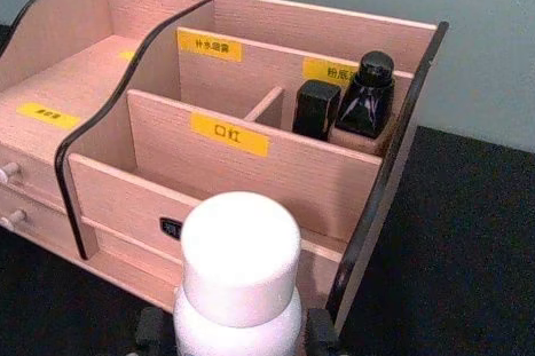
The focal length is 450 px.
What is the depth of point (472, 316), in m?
0.27
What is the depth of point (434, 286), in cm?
29.1
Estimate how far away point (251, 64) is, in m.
0.30
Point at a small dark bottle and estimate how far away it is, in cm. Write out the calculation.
Location: (363, 112)
Opposite edges: (358, 132), (382, 51)
Apparent size = √((382 - 358)² + (132 - 51)²) = 84 px
Actual size ≈ 4.2 cm
Distance from the camera = focal length · actual size / apparent size = 450 · 4.2 / 84 = 22.5 cm
